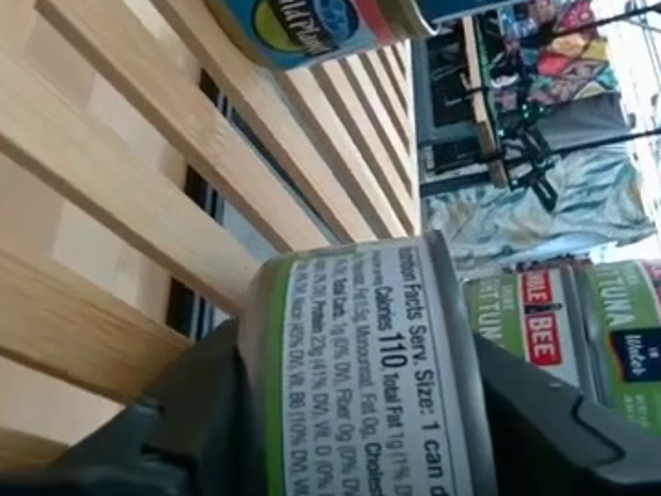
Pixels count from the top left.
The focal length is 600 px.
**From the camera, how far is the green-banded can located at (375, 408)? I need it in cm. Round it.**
~8 cm

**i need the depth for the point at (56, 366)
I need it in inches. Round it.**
~3 in

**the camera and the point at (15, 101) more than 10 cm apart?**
Nope

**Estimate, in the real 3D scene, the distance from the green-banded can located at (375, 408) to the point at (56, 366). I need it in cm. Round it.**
~5 cm

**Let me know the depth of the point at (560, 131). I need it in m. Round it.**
~3.85 m

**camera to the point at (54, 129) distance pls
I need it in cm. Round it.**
~9 cm

